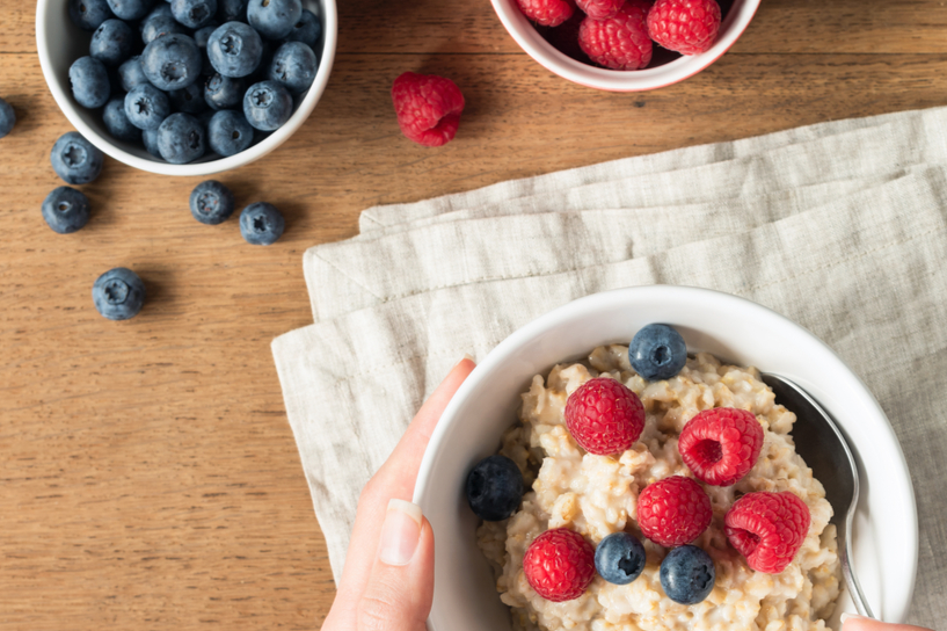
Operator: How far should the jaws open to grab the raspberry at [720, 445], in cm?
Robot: 2.4 centimeters
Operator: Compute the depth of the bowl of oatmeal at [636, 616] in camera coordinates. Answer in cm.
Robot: 39.5 centimeters
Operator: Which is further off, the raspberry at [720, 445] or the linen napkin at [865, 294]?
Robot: the linen napkin
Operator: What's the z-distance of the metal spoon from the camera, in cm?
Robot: 41.2 centimeters
